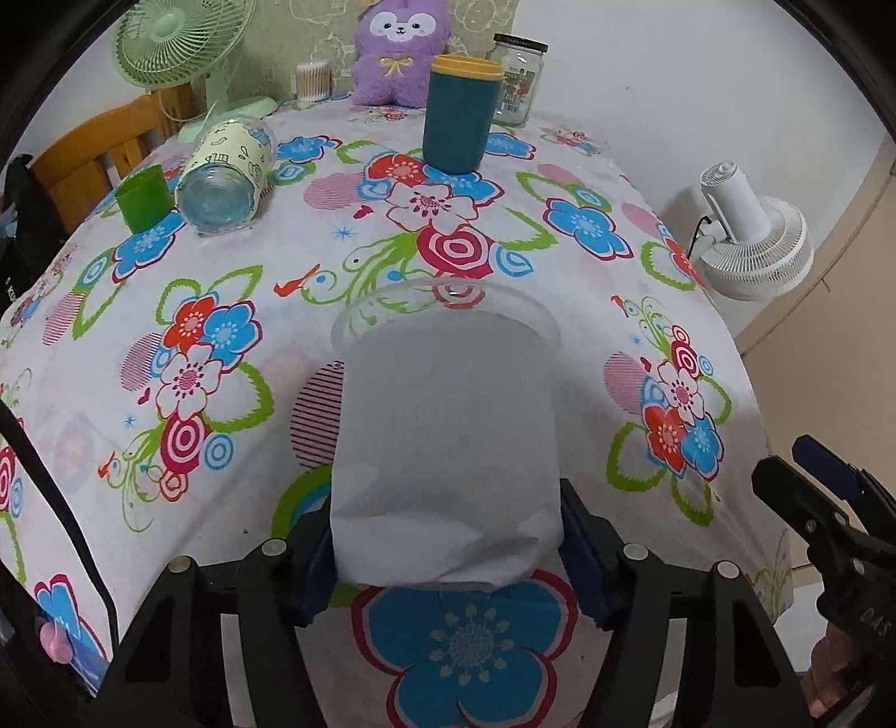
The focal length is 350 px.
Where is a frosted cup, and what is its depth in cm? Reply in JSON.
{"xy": [446, 474], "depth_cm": 8.1}
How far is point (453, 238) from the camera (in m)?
0.208
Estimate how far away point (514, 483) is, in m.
0.083
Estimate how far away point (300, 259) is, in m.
0.183
